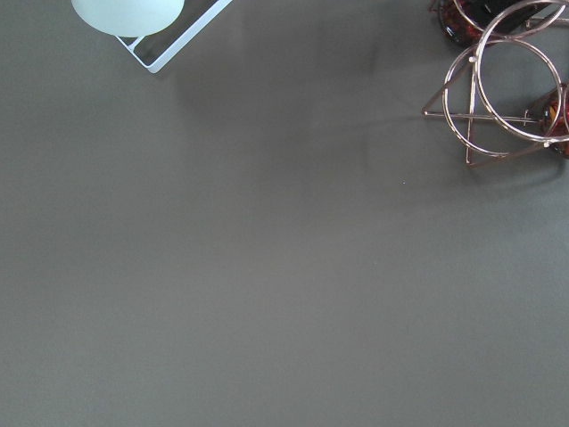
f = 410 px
What's the distance to point column 240, row 302 from the camera position?

Approximately 36.6 cm

Point column 389, row 108 is how far from the camera?

Approximately 36.7 cm

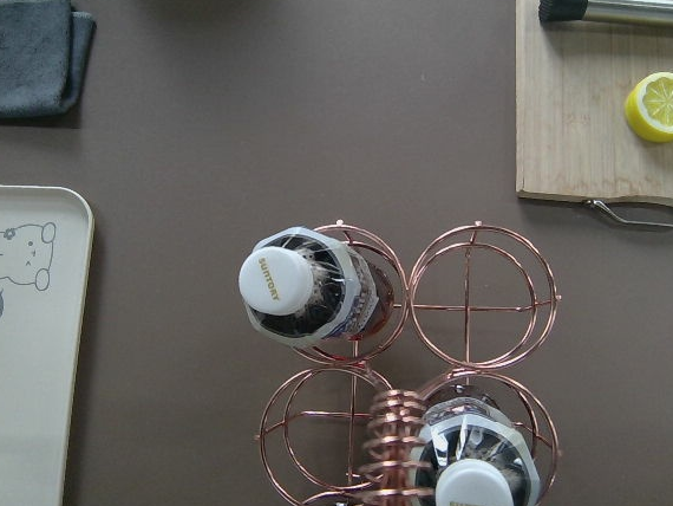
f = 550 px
What's the distance to point column 474, row 96 from the camera position?

Approximately 51.7 cm

Point column 633, row 322 is how far from the camera?

Approximately 47.4 cm

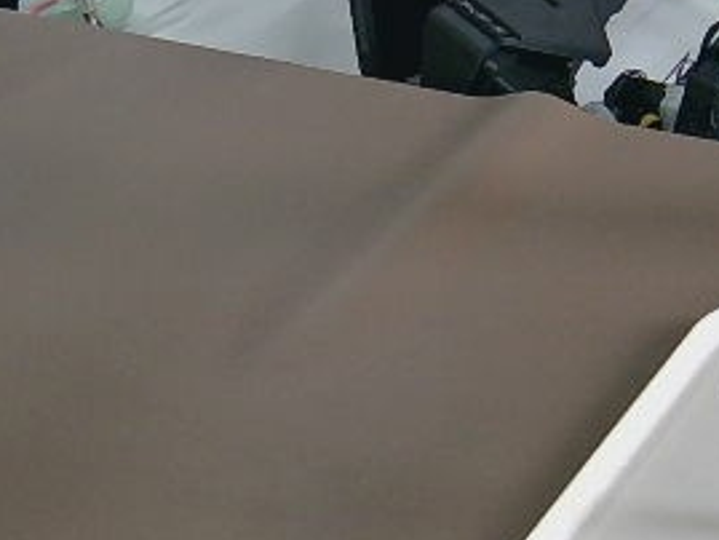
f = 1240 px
What's the distance to point column 509, row 60 from the camera position?

Approximately 88.7 cm

Point column 220, row 153 is how far from the camera?

Approximately 87.4 cm

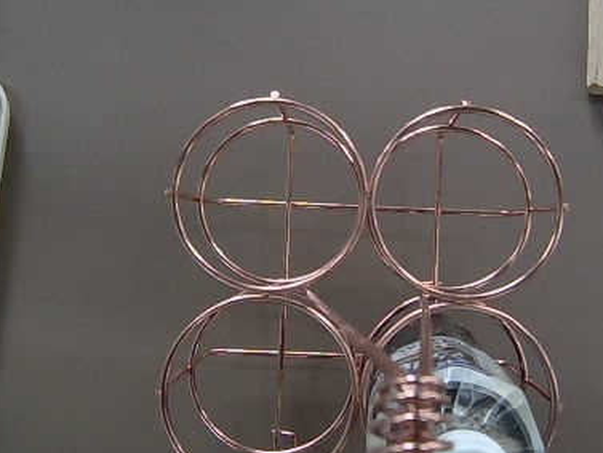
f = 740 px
What's the distance to point column 307, row 444 from the camera position?

Approximately 44.4 cm

Point column 10, row 288 is how far from the camera?

Approximately 47.2 cm

